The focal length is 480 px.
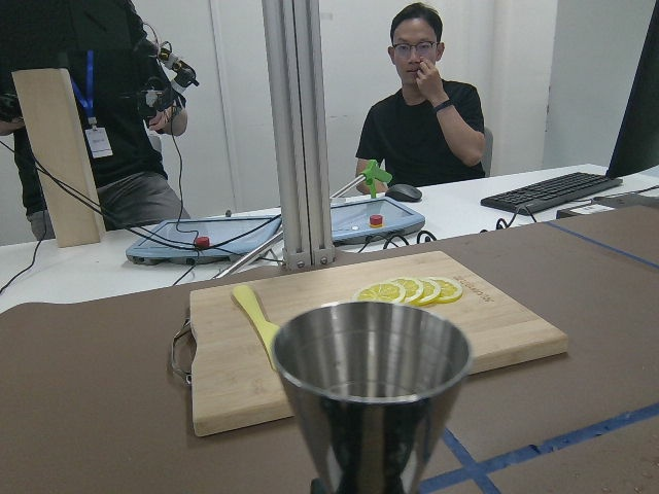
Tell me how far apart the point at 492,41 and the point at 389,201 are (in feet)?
5.390

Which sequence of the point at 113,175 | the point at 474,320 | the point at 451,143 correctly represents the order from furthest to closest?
the point at 451,143, the point at 113,175, the point at 474,320

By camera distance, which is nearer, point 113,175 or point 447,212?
point 447,212

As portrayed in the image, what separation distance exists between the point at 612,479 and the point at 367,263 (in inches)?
14.21

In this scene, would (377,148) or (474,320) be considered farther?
(377,148)

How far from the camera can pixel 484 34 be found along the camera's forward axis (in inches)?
94.51

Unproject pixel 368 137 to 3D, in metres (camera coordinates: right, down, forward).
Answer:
(0.153, -0.452, 1.926)

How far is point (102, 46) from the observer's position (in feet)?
3.362

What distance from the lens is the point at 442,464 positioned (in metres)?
0.323

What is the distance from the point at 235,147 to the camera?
8.120 ft

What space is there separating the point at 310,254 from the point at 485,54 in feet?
7.251

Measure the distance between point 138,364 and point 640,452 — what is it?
1.369 ft

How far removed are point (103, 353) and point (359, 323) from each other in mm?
418

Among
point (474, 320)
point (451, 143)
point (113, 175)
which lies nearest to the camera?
point (474, 320)

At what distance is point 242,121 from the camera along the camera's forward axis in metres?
2.446

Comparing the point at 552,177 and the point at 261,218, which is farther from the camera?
the point at 552,177

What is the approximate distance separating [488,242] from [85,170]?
3.044 feet

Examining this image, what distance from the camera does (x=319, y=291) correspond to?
545mm

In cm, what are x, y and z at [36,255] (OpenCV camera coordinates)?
(-66.8, 1.4, 108.8)

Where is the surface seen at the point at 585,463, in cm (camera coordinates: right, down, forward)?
(16.9, 14.2, 31.6)

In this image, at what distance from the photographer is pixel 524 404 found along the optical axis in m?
0.374

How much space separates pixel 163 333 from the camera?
0.510 metres

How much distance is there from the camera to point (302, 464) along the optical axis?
12.97 inches
